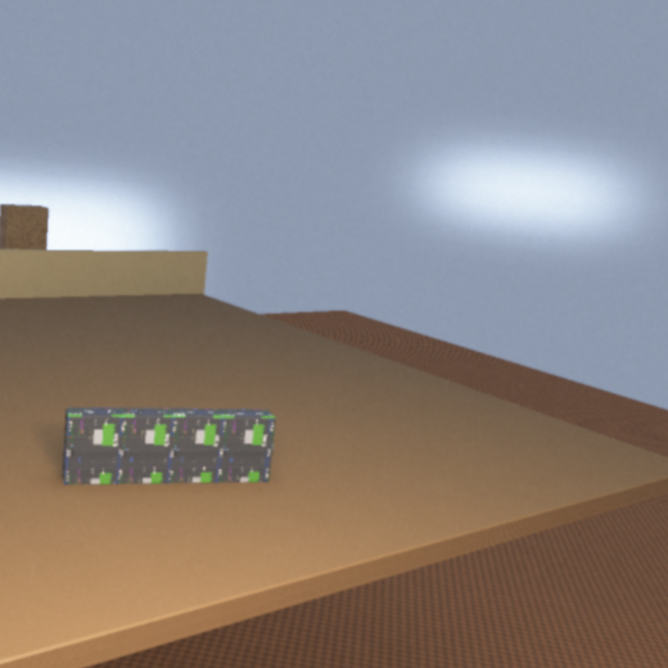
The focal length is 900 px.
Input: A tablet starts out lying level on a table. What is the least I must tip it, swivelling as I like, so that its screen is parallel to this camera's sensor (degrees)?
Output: 78
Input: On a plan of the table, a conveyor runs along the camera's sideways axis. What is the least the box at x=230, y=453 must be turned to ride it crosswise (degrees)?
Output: 69
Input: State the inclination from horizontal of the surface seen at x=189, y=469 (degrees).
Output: 90
